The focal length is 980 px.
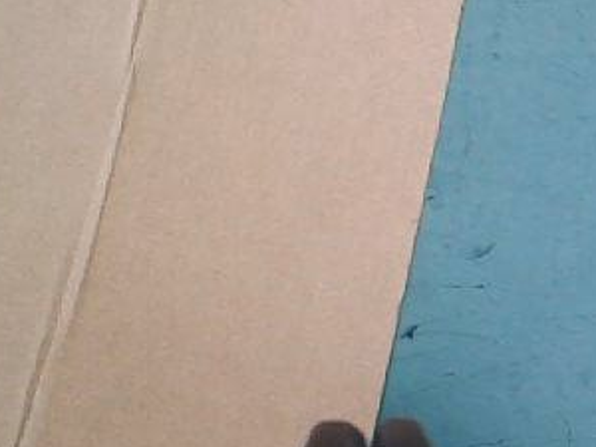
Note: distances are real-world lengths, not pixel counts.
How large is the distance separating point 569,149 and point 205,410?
135mm

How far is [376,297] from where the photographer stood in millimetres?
292

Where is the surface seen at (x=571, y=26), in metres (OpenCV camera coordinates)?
(0.086, -0.062, 0.305)

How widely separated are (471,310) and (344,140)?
6.6 centimetres

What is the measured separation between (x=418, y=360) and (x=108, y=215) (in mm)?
104

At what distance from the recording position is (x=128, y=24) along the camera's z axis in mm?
318

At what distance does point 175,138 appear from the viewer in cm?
30.9

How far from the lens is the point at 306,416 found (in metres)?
0.29

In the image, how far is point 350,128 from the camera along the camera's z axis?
0.30m

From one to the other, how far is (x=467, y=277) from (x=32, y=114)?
0.476 feet

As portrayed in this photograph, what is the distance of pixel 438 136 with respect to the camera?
301mm

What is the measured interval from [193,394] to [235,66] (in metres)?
0.10

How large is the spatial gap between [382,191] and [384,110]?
26 mm

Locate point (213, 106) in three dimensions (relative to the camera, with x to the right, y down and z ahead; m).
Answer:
(-0.026, -0.037, 0.310)

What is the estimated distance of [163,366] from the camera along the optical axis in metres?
0.29

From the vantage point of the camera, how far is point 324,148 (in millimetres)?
304

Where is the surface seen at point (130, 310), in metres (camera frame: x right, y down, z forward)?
(-0.050, 0.026, 0.297)

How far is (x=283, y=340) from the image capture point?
0.29 meters
